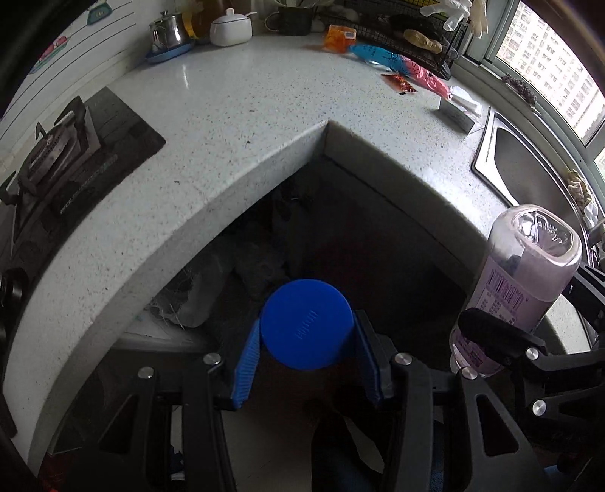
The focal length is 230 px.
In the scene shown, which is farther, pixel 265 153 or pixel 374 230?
pixel 374 230

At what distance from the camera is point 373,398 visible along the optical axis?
62 mm

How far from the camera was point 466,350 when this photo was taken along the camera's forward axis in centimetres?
10.5

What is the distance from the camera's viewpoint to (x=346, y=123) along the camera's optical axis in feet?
0.68

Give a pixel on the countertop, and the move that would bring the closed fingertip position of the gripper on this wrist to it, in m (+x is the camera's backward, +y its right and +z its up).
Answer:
(226, 125), offset (-0.062, -0.077, 0.162)

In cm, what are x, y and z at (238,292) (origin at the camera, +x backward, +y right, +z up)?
(-73.7, -22.2, -12.6)

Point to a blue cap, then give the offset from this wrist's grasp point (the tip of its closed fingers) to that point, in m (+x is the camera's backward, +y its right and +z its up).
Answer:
[307,324], offset (0.029, 0.001, 0.003)

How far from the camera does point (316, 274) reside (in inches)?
24.98

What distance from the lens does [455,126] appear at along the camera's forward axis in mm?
247

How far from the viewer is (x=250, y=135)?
0.19 metres

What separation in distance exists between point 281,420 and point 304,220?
763 mm

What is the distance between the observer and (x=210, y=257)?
1.267ft

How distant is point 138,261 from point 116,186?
9.3 centimetres

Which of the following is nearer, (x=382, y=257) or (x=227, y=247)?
(x=382, y=257)

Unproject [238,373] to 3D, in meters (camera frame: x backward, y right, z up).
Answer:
(-0.067, -0.022, -0.039)

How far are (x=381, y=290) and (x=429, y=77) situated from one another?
1.429 ft

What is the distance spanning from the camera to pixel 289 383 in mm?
786

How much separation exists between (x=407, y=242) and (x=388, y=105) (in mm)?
176

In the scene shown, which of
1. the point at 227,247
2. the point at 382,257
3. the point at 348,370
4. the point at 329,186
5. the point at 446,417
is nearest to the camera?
the point at 446,417
